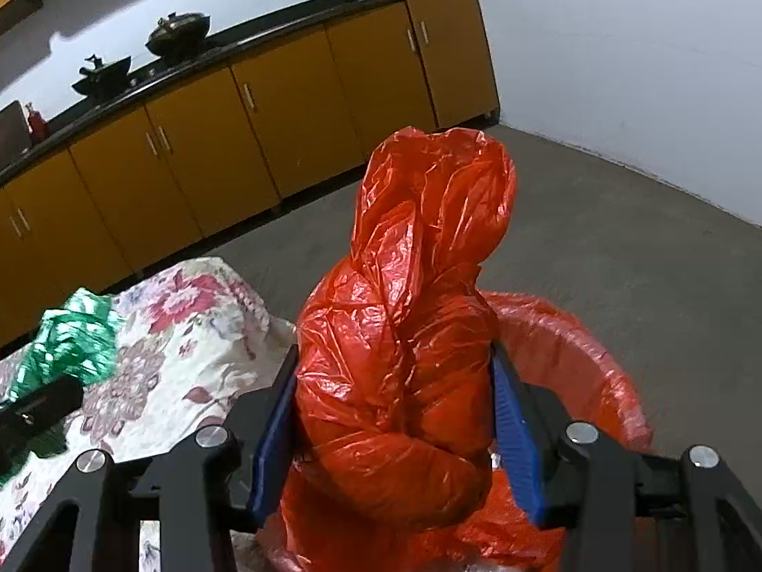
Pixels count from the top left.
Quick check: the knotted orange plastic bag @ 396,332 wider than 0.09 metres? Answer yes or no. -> no
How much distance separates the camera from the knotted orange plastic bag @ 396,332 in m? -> about 0.10 metres
